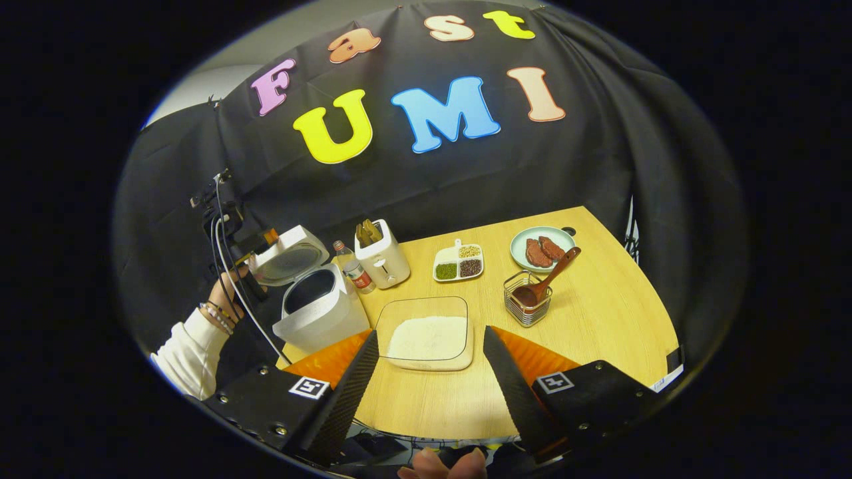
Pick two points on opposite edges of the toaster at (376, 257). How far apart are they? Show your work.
Physical span ~ 13.1 cm
Edges: (362, 266), (398, 245)
Span in pixels = sqrt((398 - 362)**2 + (266 - 245)**2) = 42 px
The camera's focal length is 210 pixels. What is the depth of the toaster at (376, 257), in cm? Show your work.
Depth = focal length * physical span / span in pixels = 210 * 13.1 / 42 = 65.5 cm
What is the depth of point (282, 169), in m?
0.729
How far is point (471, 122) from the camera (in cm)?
63.9
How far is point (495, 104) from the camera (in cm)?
57.5
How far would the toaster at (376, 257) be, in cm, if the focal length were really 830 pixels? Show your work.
Depth = focal length * physical span / span in pixels = 830 * 13.1 / 42 = 258.9 cm
